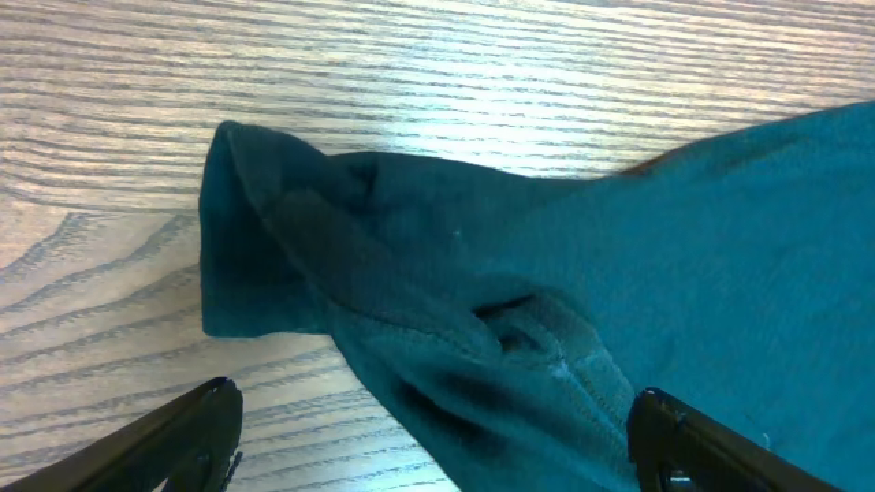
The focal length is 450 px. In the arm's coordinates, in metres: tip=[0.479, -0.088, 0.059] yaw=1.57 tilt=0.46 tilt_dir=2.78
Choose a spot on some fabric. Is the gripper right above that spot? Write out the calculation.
Fabric: at (517, 295)
Where the gripper would land: (408, 340)
Gap right in the picture ≈ 0.041 m
Gap up in the picture ≈ 0.013 m
Picture right, in the arm's axes = (cos(yaw), sin(yaw)) = (cos(1.57), sin(1.57)) = (0.001, 1.000)
Picture up, in the arm's axes = (-sin(yaw), cos(yaw)) = (-1.000, 0.001)
Move = gap right * picture right + gap up * picture up = 0.041 * (0.001, 1.000) + 0.013 * (-1.000, 0.001) = (-0.013, 0.041) m
Target = tip + move = (0.479, -0.088) + (-0.013, 0.041) = (0.466, -0.047) m
Length of the move = sqrt((-0.013)^2 + 0.041^2) = 0.043 m
Lined up (within 0.02 m)? 0.043 >= 0.02, so no
